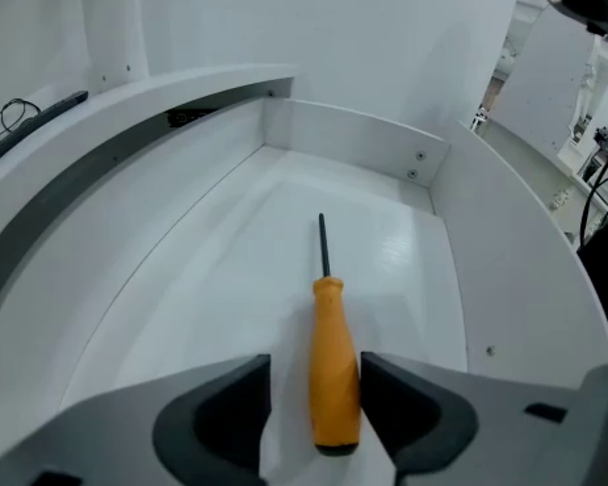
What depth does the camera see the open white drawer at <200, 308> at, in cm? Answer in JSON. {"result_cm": 12.4}
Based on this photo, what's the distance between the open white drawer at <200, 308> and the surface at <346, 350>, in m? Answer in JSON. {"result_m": 0.099}
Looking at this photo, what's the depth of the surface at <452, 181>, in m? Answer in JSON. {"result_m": 0.197}
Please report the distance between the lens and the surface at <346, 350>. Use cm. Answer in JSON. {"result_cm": 8.3}
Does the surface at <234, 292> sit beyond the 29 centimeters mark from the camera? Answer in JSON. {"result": false}
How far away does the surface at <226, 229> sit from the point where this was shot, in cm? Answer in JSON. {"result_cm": 18.0}
